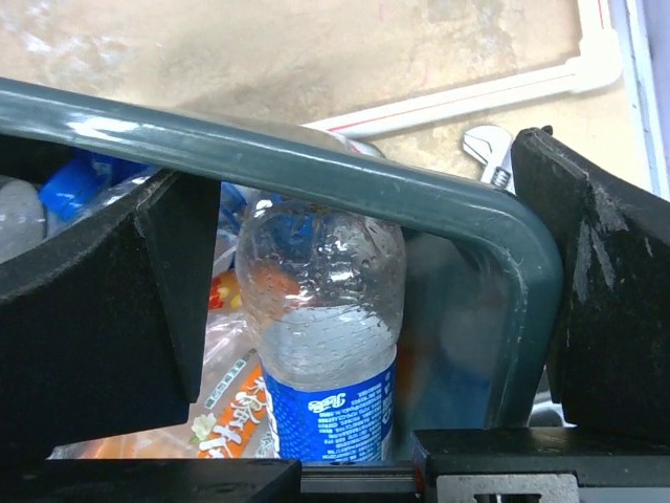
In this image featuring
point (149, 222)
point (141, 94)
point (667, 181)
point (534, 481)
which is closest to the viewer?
point (534, 481)

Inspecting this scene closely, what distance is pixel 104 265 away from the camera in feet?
0.273

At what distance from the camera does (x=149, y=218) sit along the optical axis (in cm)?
9.8

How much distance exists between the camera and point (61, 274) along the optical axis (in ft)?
0.242

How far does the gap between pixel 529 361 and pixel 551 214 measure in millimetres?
35

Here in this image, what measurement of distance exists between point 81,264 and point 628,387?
0.099m

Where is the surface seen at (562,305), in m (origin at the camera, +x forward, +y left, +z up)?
(0.100, -0.052, -0.012)

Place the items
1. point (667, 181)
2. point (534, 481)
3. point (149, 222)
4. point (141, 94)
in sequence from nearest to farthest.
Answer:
point (534, 481) → point (149, 222) → point (667, 181) → point (141, 94)

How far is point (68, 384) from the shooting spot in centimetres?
7.6

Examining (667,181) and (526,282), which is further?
(667,181)

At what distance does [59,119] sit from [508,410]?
12.7cm

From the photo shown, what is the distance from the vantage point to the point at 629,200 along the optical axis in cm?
8.1

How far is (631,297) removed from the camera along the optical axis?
7.5 cm

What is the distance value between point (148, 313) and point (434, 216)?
0.215ft

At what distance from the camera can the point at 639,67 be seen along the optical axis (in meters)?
0.442

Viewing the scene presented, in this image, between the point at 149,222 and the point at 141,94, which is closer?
the point at 149,222

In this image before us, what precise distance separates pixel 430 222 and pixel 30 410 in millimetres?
81

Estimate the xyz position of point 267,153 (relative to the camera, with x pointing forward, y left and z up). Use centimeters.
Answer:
(10.2, 1.5, 2.2)

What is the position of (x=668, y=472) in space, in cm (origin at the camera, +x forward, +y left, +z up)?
(6.4, -4.9, -3.3)

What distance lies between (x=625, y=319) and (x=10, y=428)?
100mm

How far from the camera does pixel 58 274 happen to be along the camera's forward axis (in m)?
0.073

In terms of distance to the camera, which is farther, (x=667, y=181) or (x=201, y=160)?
(x=667, y=181)

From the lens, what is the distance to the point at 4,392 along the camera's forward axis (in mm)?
64
